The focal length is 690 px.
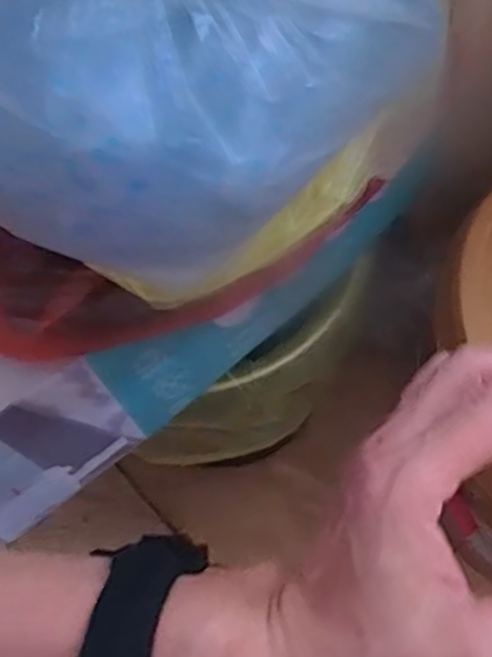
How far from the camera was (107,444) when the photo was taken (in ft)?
1.411

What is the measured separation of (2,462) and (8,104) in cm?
21.3

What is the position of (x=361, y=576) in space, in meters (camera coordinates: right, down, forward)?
(0.037, 0.076, 0.222)

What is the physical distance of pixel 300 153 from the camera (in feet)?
0.854

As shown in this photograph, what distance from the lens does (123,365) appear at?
40.4cm

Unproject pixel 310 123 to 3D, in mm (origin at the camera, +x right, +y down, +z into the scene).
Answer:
(25, -79, 255)

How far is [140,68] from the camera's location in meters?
0.232

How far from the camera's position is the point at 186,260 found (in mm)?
289

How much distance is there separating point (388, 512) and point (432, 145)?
0.318 meters

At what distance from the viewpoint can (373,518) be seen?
21.9 centimetres

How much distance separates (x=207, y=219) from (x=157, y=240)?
21 millimetres

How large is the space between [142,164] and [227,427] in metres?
0.283

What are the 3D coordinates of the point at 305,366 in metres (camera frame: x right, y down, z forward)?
(0.044, 0.025, 0.492)

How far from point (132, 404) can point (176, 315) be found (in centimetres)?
7.5

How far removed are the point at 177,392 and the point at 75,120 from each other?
0.752 ft

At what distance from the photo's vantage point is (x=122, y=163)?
0.785 feet

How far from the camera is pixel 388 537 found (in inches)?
8.56

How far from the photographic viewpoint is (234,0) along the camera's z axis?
0.240 metres
